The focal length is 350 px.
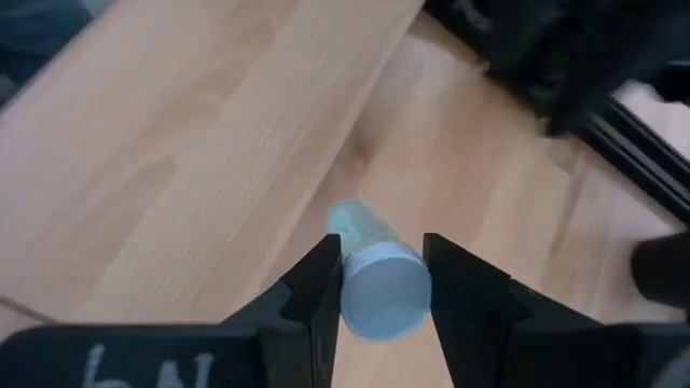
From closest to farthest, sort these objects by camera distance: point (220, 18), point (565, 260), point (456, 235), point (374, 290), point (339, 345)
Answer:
point (374, 290)
point (220, 18)
point (339, 345)
point (456, 235)
point (565, 260)

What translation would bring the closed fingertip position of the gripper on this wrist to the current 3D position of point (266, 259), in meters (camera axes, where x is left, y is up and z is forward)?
(0.067, -0.029, 0.142)

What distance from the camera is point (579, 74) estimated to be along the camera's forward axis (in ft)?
0.480

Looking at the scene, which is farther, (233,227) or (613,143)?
(613,143)

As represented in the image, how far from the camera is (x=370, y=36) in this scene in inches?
12.56

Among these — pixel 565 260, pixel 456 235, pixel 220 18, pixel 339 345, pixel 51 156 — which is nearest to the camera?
pixel 51 156

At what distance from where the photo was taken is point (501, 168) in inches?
15.90

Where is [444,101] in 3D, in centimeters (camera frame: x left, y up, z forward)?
(-11.2, 10.3, 39.2)

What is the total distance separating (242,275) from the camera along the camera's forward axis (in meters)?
0.243

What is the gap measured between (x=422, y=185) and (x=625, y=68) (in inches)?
9.33

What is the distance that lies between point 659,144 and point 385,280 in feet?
1.954

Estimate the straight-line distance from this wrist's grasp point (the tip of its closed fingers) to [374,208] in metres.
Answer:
0.230

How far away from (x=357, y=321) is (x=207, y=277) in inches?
6.85

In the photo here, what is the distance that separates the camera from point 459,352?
76mm

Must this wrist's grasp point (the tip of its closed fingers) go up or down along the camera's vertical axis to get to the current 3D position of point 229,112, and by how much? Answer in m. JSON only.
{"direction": "up", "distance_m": 0.079}

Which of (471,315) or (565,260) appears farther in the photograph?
(565,260)

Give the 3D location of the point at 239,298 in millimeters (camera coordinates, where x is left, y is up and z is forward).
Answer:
(73, -72, 240)

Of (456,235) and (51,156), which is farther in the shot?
(456,235)

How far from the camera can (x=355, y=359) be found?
304 millimetres

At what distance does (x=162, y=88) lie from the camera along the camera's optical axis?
0.247m

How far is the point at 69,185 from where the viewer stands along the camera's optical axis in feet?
0.712

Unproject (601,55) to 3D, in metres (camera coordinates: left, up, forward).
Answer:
(-0.107, 0.058, 0.144)

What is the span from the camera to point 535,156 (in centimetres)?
42.6

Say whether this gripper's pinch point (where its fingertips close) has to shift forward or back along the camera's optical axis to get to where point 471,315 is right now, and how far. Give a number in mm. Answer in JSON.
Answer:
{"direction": "back", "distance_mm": 40}

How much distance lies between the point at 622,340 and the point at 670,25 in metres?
0.150

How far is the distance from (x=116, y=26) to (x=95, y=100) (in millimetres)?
57

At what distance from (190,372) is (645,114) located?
2.192 feet
